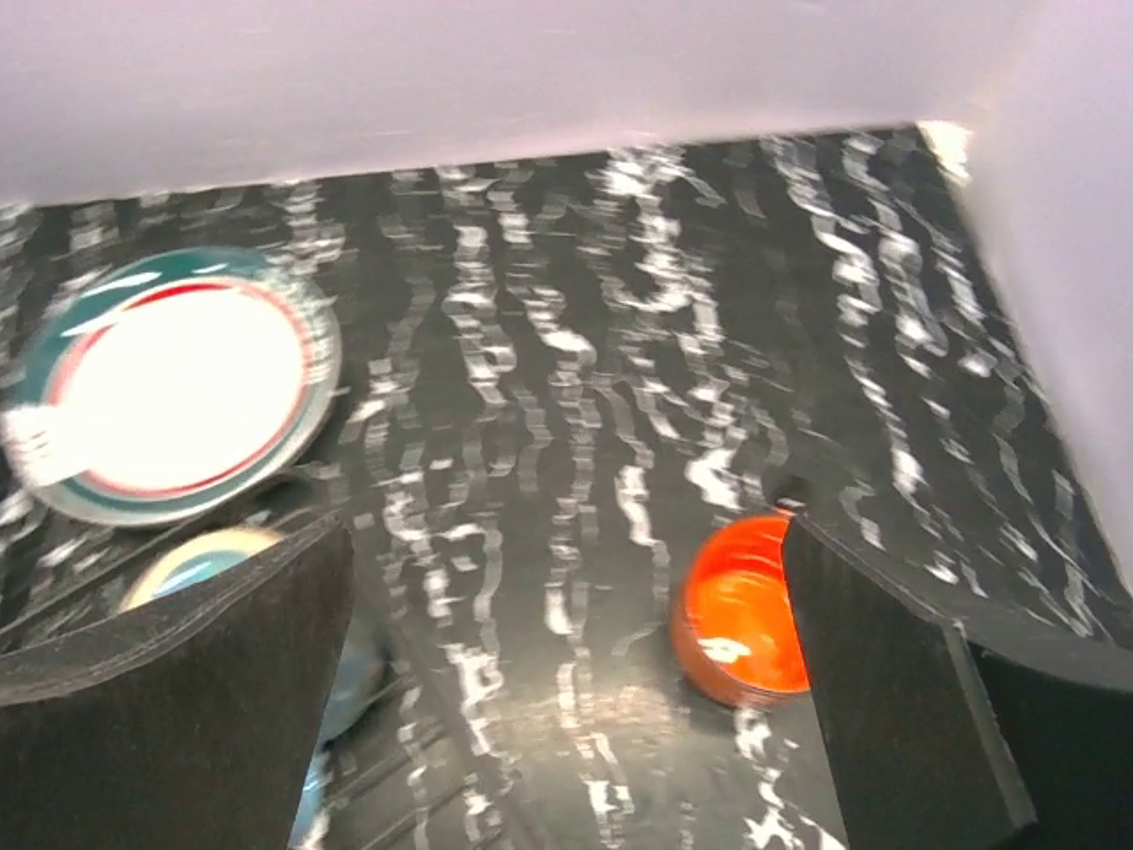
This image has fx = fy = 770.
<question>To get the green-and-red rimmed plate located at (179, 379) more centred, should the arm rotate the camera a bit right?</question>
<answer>no</answer>
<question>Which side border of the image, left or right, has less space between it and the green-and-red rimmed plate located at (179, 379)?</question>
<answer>left</answer>
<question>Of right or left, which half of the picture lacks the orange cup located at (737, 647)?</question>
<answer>left</answer>
